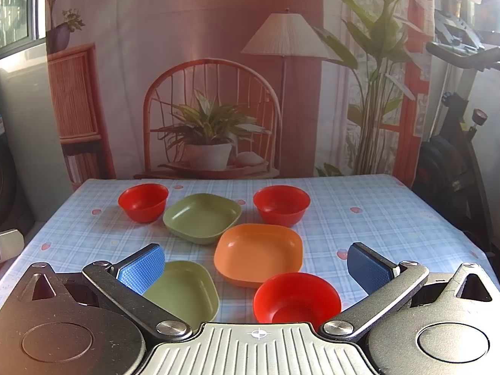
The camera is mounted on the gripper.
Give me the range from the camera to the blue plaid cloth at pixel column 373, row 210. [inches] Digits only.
24.0
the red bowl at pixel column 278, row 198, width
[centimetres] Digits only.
11.1
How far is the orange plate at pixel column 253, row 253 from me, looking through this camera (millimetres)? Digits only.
492
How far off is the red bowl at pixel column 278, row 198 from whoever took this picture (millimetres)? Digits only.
619
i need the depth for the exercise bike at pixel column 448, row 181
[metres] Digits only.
0.817
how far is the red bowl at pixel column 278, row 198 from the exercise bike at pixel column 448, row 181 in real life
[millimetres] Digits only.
649
